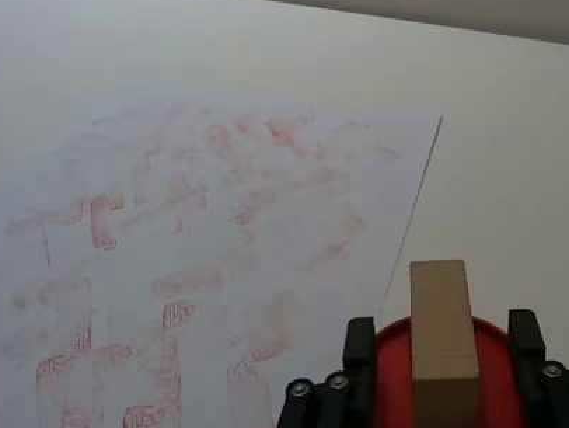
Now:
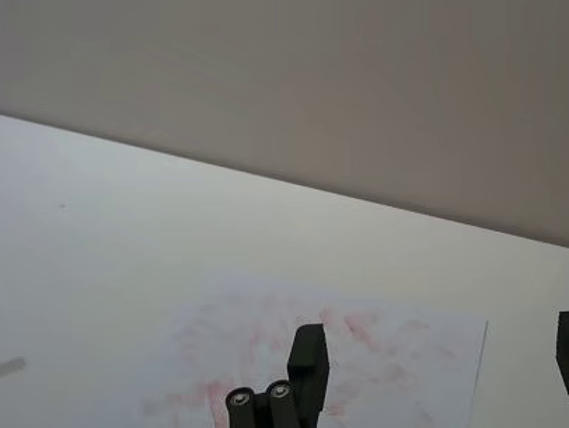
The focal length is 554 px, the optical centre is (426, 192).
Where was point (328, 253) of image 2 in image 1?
[255, 59]
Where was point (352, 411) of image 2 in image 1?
[266, 219]
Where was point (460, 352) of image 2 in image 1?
[405, 152]
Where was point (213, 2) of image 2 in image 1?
out of view
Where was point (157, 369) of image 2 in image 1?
[29, 187]
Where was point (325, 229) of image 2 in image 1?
[254, 35]
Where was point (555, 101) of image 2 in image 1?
out of view
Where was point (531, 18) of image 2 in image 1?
out of view
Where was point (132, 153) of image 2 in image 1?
out of view
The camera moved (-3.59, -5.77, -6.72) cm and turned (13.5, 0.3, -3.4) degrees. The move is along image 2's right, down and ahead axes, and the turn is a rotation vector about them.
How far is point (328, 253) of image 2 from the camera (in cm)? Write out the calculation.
In image 1: (255, 59)
Lens distortion: small
With the camera's turn undone = (255, 59) rotated by (-13.5, -0.3, 3.4) degrees = (261, 182)
Shift in y = 182 - 253 = -71 px
Pixels from centre = 182 - 192 = -10 px
Depth = (focal length * move down - pixels from centre * move ahead) / shift = (554 * (-5.77) - (-10) * (-6.72)) / (-71) = (-3196.58 - 67.2) / (-71) = -3263.78 / (-71) = 46.0 cm
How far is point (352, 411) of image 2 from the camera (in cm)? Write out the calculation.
In image 1: (266, 219)
Lens distortion: small
With the camera's turn undone = (266, 219) rotated by (-13.5, -0.3, 3.4) degrees = (251, 344)
Shift in x = 251 - 352 = -101 px
Pixels from centre = 251 - 426 = -175 px
Depth = (focal length * move right - pixels from centre * move ahead) / shift = (554 * (-3.59) - (-175) * (-6.72)) / (-101) = (-1988.86 - 1176) / (-101) = -3164.86 / (-101) = 31.3 cm
